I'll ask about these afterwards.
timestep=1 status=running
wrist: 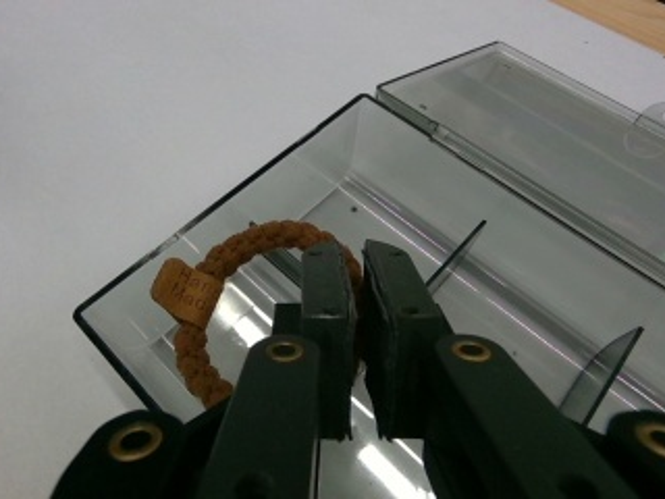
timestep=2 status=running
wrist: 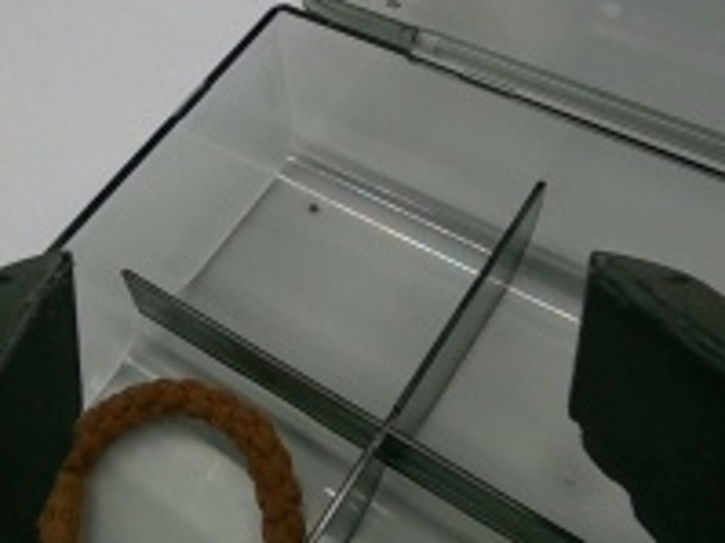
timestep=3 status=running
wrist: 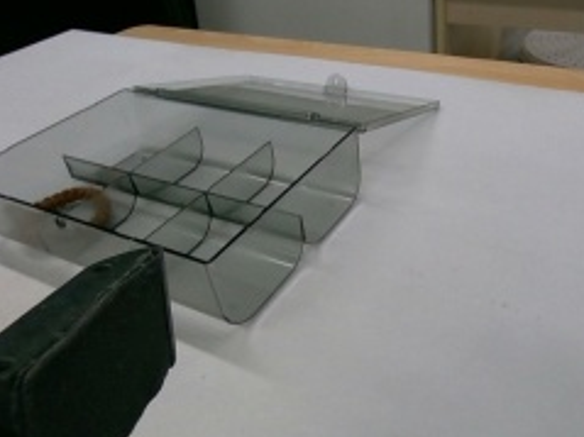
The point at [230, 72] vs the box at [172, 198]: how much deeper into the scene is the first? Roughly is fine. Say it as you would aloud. Nineteen centimetres
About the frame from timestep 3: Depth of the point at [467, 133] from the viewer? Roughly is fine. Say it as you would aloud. Thirty-five centimetres
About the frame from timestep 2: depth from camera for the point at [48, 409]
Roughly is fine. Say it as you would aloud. Eight centimetres
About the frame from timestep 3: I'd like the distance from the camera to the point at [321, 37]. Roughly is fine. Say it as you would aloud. One hundred sixty-eight centimetres
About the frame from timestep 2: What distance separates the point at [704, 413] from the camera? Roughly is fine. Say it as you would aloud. Eight centimetres
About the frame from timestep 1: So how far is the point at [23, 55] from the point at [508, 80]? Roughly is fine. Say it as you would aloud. Twenty-six centimetres
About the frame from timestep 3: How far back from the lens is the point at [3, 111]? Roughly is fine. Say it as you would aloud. Fifty-one centimetres
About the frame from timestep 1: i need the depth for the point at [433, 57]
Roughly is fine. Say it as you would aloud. Twenty-five centimetres
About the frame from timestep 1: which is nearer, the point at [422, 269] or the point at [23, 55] The point at [422, 269]
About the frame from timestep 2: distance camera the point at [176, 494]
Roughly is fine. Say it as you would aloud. Fifteen centimetres
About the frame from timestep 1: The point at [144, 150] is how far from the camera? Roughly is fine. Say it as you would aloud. Twenty centimetres
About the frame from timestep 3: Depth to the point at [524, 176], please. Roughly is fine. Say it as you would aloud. Thirty centimetres
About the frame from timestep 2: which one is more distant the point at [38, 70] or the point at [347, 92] The point at [38, 70]
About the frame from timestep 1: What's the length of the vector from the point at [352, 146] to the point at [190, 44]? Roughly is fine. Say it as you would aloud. Thirteen centimetres
